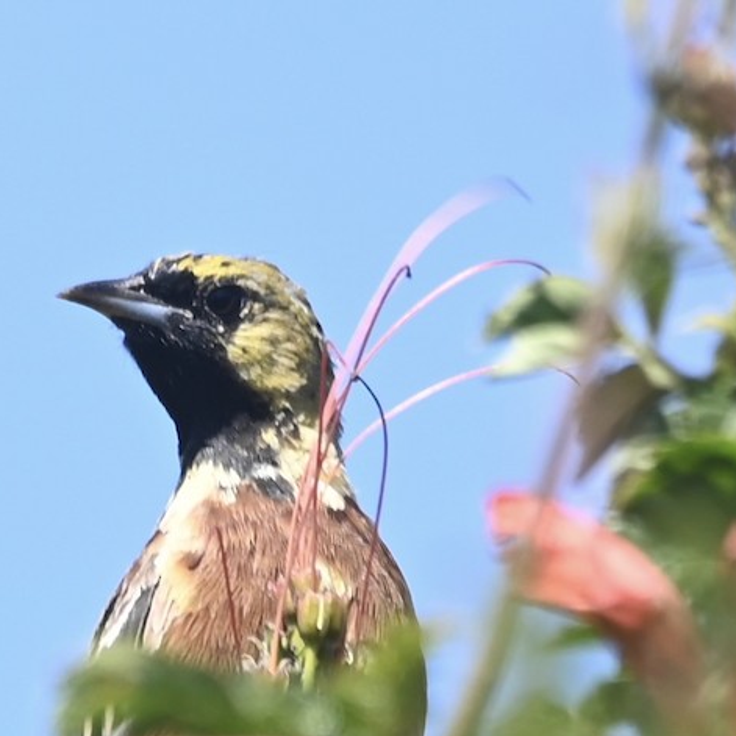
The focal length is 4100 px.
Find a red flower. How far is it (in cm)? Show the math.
Pixel: (603, 591)
Endpoints: (497, 493), (702, 680)
Apparent size = sqrt((702 - 497)^2 + (680 - 493)^2) = 277 px
True size: about 4.0 cm
Distance = focal length * true size / apparent size = 4100 * 4.0 / 277 = 59.2 cm
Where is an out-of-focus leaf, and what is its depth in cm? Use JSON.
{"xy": [711, 486], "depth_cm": 60.8}
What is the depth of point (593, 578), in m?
0.591
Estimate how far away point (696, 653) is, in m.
0.587
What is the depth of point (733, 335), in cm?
64.4
